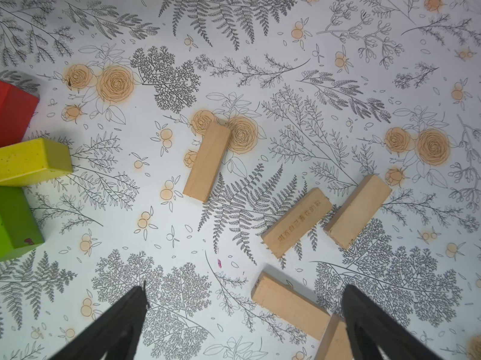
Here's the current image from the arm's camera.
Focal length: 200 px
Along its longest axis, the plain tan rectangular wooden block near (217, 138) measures 75 millimeters.
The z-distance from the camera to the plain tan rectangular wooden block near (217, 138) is 208 millimeters.
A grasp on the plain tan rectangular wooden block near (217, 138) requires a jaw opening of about 25 millimeters.
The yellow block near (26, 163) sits 186 millimeters from the camera.
